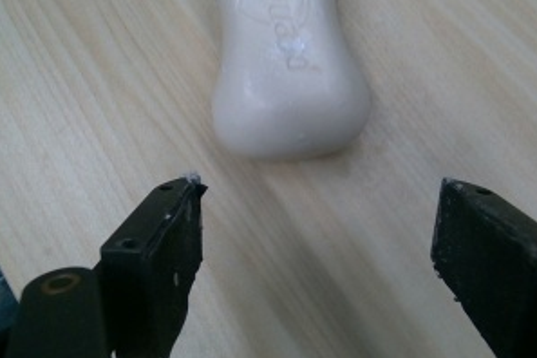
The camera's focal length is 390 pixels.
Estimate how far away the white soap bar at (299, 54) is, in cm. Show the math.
Actual span ≈ 4.0 cm
Edges: (223, 59), (348, 51)
Apparent span = √((348 - 223)² + (59 - 51)²) = 125 px
Distance = focal length × actual span / apparent span = 390 × 4.0 / 125 = 12.5 cm
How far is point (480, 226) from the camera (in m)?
0.080
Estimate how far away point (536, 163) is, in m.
0.145
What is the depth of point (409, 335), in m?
0.134
